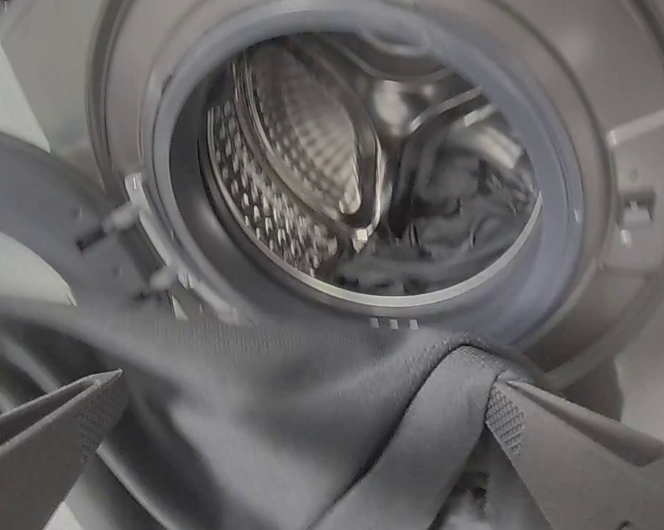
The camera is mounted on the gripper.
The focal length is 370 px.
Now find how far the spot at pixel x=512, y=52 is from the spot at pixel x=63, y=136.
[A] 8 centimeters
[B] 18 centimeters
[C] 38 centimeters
[C]

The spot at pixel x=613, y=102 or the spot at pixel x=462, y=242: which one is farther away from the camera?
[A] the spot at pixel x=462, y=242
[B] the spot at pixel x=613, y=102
[A]

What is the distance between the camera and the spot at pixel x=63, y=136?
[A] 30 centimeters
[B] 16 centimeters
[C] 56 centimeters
[A]

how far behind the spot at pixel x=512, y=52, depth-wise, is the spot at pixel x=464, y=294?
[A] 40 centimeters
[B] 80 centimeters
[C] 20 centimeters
[C]

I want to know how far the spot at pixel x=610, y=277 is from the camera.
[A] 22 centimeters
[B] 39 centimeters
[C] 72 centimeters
[A]

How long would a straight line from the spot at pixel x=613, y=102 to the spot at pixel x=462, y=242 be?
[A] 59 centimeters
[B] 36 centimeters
[B]

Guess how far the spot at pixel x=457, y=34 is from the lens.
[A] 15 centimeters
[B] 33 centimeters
[A]

